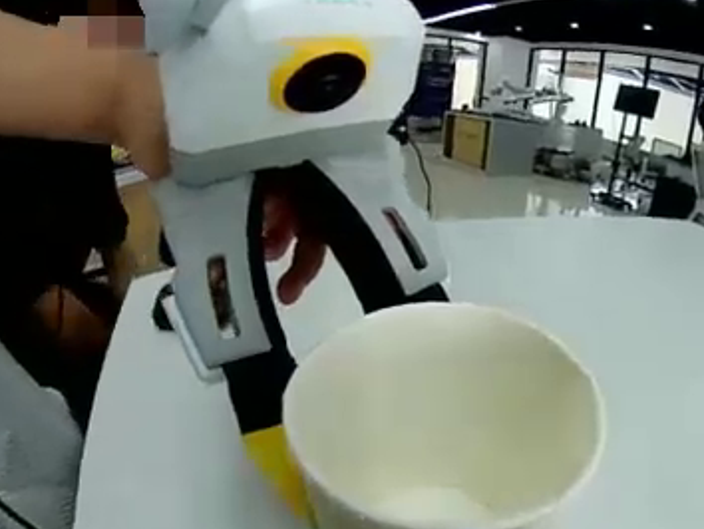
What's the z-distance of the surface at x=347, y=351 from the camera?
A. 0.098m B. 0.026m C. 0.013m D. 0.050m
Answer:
A. 0.098m
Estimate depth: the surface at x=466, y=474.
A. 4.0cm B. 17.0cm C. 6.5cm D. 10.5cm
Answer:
D. 10.5cm
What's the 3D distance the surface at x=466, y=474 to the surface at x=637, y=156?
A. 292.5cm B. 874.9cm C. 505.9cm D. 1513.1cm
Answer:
C. 505.9cm
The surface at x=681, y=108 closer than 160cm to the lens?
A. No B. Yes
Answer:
A. No
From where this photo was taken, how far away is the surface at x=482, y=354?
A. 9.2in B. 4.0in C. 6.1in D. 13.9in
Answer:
B. 4.0in
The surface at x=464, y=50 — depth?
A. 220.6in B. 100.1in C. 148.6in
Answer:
A. 220.6in
